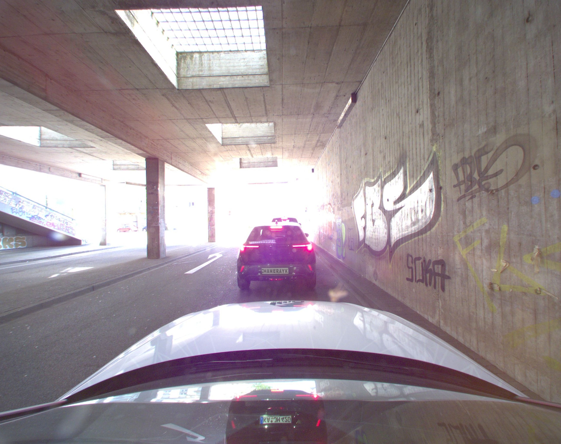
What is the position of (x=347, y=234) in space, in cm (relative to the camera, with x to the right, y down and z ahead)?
(204, 43, 674)

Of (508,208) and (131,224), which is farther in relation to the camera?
(131,224)

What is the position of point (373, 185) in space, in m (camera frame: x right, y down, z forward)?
(2.01, -0.77, 4.73)

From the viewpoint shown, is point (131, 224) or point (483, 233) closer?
point (483, 233)

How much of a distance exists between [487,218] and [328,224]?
7.43 m

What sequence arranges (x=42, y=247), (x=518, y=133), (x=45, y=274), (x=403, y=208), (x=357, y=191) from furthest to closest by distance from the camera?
(x=42, y=247)
(x=45, y=274)
(x=357, y=191)
(x=403, y=208)
(x=518, y=133)

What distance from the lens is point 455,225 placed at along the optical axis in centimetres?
252

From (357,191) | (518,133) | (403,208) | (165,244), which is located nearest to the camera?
(518,133)

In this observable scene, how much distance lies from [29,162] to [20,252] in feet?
16.5

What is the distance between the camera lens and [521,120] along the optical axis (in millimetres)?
1809

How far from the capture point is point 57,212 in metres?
15.7

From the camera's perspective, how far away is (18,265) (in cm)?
883

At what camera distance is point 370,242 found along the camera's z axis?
4940 mm

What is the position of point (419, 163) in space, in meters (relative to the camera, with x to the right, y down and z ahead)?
(2.03, -0.84, 3.15)

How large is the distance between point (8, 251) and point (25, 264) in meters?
5.62

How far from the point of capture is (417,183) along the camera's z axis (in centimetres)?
320

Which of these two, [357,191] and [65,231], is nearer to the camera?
[357,191]

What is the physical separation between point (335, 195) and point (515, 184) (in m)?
6.40

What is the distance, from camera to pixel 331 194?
8.90m

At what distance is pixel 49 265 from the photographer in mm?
8283

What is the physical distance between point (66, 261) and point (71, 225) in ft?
26.0

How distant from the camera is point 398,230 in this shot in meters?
3.75

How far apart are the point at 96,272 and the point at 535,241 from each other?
891 cm
